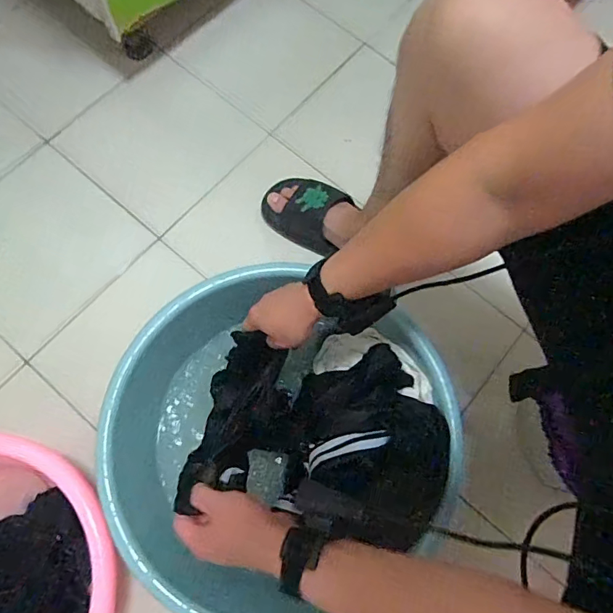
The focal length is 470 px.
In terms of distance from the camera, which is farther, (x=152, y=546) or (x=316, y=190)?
(x=316, y=190)

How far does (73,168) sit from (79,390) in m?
0.403

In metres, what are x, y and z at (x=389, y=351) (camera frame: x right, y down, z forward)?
(0.113, 0.061, 0.642)

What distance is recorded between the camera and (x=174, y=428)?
72.2 centimetres

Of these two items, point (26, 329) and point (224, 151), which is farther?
point (224, 151)

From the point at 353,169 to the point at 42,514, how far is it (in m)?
0.745

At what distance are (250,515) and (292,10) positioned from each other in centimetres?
100.5

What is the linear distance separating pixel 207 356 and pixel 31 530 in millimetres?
333

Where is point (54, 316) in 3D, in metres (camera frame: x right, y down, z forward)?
(-0.427, 0.016, 0.800)

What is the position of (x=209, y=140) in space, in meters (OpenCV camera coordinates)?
(-0.184, -0.316, 0.902)

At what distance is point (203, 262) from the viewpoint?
0.851m

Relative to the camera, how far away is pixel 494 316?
2.638 ft

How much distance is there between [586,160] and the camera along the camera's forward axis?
0.301m

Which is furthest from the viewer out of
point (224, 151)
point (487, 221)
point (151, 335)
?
point (224, 151)

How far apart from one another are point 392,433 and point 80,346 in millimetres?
537

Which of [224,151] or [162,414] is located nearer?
[162,414]

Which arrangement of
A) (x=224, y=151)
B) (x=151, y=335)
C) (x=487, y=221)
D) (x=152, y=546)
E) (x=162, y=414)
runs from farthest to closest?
(x=224, y=151), (x=162, y=414), (x=151, y=335), (x=152, y=546), (x=487, y=221)

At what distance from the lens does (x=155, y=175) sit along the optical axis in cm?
87.6

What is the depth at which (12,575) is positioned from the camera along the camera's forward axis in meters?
0.626

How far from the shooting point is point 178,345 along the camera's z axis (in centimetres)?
75.0

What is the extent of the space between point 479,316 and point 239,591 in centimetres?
55.5

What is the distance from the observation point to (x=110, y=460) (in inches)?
22.91

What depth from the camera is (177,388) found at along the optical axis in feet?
2.430
